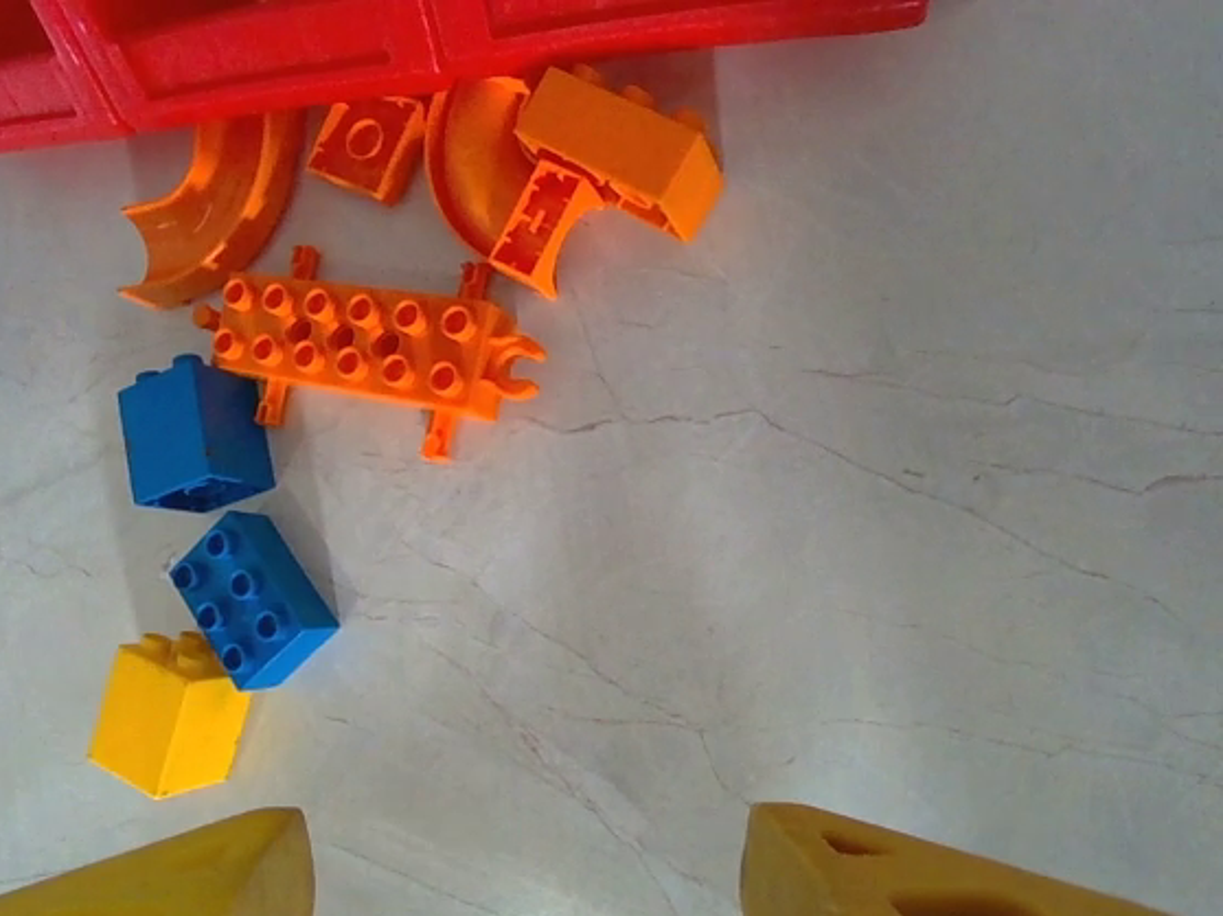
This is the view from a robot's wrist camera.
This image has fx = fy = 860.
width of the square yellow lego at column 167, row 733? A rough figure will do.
0.04 meters

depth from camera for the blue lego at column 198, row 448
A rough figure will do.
0.26 meters

